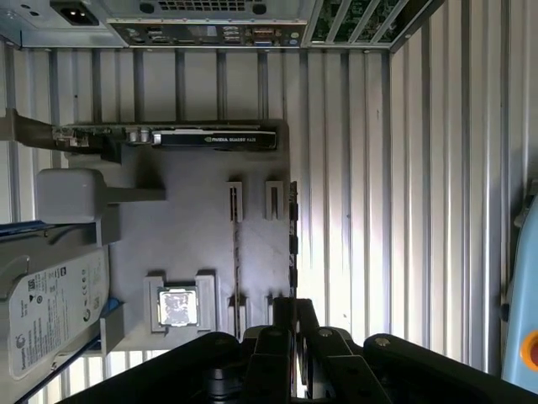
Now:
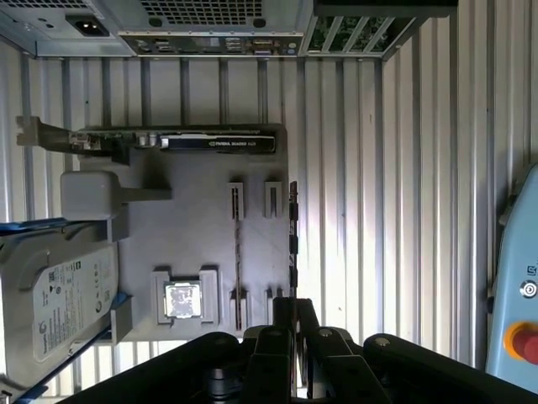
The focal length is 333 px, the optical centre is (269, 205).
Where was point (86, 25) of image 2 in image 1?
[73, 13]
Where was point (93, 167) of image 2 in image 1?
[83, 166]
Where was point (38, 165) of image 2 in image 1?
[24, 163]
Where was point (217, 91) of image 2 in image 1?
[214, 84]
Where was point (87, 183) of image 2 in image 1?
[68, 181]
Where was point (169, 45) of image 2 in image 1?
[163, 35]
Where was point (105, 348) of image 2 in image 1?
[95, 358]
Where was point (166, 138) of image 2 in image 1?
[159, 133]
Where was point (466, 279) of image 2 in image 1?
[479, 284]
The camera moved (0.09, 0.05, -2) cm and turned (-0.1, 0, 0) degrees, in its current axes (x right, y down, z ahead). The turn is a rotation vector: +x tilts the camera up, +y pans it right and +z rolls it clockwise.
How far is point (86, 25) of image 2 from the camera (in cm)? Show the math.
Match in image 1: (73, 13)
Lens distortion: small
With the camera's turn undone = (73, 13) rotated by (0.1, 0, 0) degrees = (73, 12)
Shift in x = 73 - 86 = -13 px
Pixels from centre = 73 - 269 = -196 px
Depth = (focal length * move right - pixels from centre * move ahead) / shift = (333 * 0.09 - (-196) * (-2)) / (-13) = (29.97 - 392) / (-13) = -362.03 / (-13) = 27.8 cm
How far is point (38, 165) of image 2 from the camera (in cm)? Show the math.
Match in image 1: (24, 163)
Lens distortion: small
With the camera's turn undone = (24, 163) rotated by (0.1, 0, 0) degrees = (24, 162)
Shift in x = 24 - 38 = -14 px
Pixels from centre = 24 - 269 = -245 px
Depth = (focal length * move right - pixels from centre * move ahead) / shift = (333 * 0.09 - (-245) * (-2)) / (-14) = (29.97 - 490) / (-14) = -460.03 / (-14) = 32.9 cm
